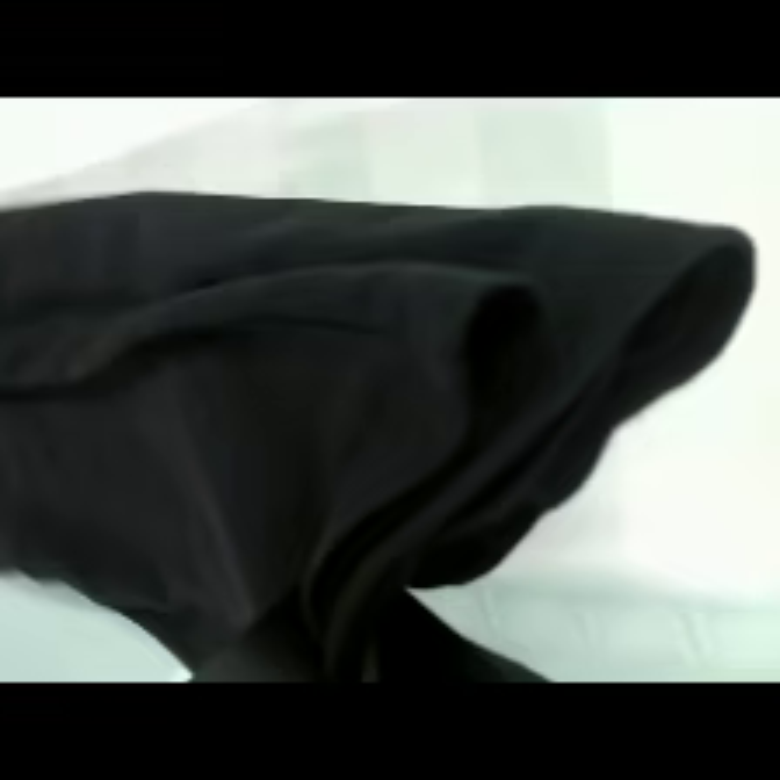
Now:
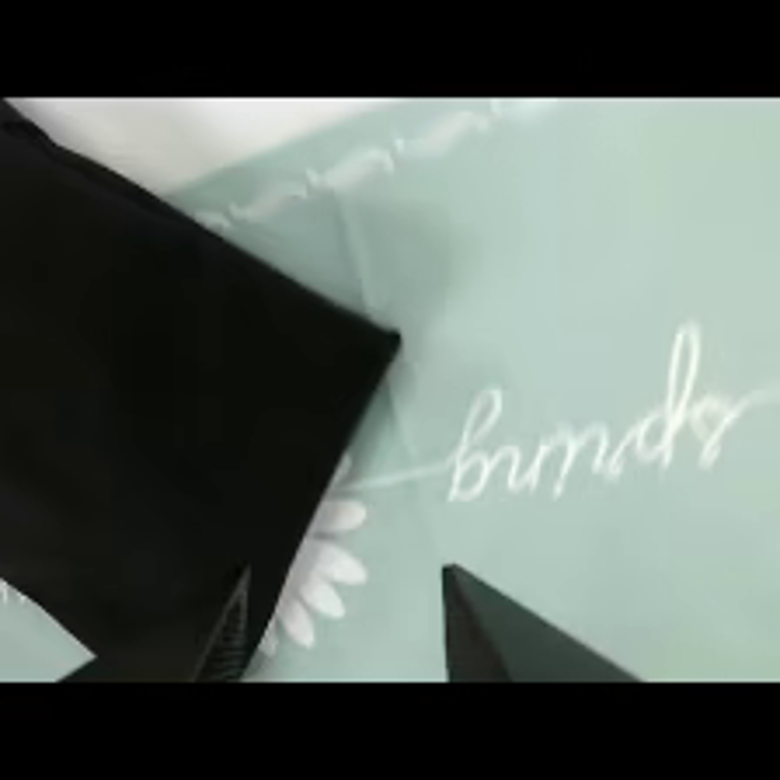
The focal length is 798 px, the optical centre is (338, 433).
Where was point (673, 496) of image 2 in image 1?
out of view
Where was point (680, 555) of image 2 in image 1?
out of view
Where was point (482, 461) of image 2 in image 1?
out of view
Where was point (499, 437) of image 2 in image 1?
out of view
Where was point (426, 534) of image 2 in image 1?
out of view
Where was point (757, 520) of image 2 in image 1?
out of view
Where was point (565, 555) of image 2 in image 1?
out of view
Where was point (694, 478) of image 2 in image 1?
out of view
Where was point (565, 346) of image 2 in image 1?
out of view
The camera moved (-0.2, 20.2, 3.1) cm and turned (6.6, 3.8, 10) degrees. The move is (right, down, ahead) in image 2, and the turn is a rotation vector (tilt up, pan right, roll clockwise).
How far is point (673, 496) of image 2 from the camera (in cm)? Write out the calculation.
In image 1: out of view, so can't triangulate
Estimated depth ≈ 26.4 cm
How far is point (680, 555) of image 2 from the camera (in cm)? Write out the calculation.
In image 1: out of view, so can't triangulate
Estimated depth ≈ 26.5 cm
